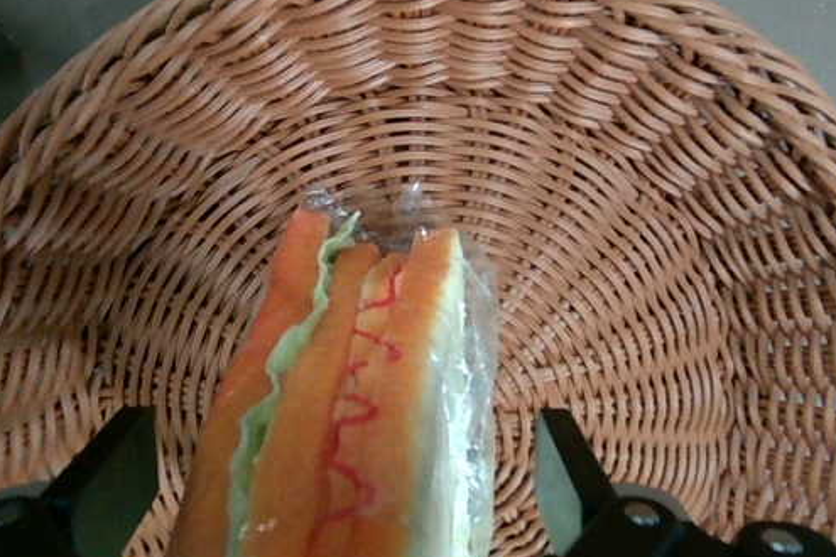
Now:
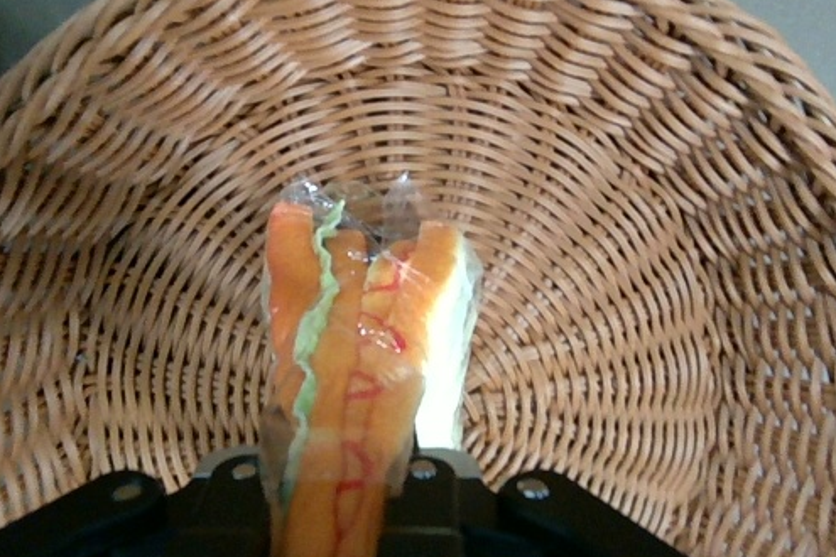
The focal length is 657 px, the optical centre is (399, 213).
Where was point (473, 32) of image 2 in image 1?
[497, 56]
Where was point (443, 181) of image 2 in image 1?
[463, 202]
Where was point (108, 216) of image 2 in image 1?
[130, 230]
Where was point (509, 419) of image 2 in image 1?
[523, 440]
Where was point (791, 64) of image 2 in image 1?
[814, 96]
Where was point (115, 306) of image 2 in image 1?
[134, 320]
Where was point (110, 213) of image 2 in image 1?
[132, 227]
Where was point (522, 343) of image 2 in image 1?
[539, 365]
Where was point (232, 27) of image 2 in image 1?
[260, 48]
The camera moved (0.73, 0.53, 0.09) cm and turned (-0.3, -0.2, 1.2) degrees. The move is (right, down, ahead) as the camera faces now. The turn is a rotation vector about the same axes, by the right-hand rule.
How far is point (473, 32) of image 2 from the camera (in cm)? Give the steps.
Same point in image 1: (497, 56)
Lens distortion: small
With the camera's turn undone = (497, 56) rotated by (0.3, 0.2, -1.2) degrees = (496, 50)
Parallax in x = 496 - 473 = 23 px
Pixels from centre = 496 - 399 = 97 px
Depth = (focal length · move right - pixels from centre · move ahead) / parallax = (657 · 0.73 - 97 · 0.09) / 23 = (479.61 - 8.73) / 23 = 470.88 / 23 = 20.5 cm
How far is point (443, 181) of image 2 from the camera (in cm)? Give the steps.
Same point in image 1: (463, 202)
Lens distortion: small
With the camera's turn undone = (463, 202) rotated by (0.3, 0.2, -1.2) degrees = (465, 197)
Parallax in x = 465 - 443 = 22 px
Pixels from centre = 465 - 399 = 66 px
Depth = (focal length · move right - pixels from centre · move ahead) / parallax = (657 · 0.73 - 66 · 0.09) / 22 = (479.61 - 5.94) / 22 = 473.67 / 22 = 21.5 cm
